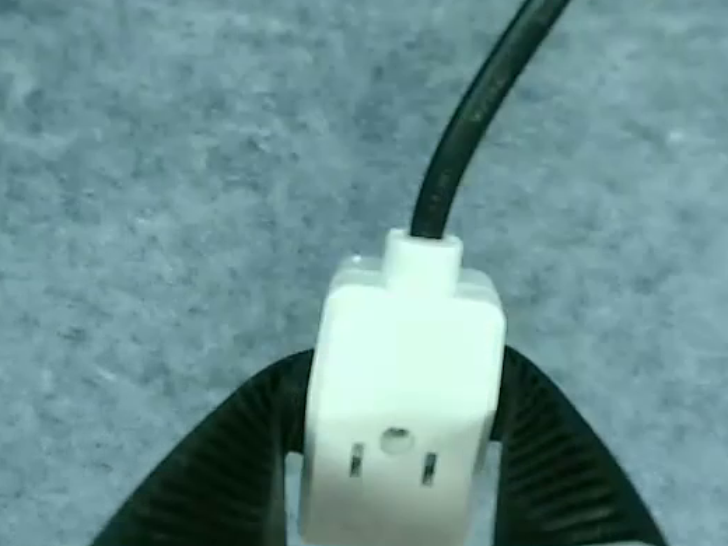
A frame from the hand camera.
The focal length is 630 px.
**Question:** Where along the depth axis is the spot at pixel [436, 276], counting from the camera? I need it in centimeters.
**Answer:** 10.4 cm.

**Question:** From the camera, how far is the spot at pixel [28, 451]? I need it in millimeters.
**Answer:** 202 mm.

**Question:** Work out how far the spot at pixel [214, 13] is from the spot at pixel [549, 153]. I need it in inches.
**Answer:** 2.9 in.

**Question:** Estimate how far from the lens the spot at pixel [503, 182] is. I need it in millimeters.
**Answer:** 140 mm.

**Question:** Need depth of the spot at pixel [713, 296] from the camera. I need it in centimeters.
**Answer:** 15.5 cm.

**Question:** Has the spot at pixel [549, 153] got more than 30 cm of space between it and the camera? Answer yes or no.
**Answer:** No.

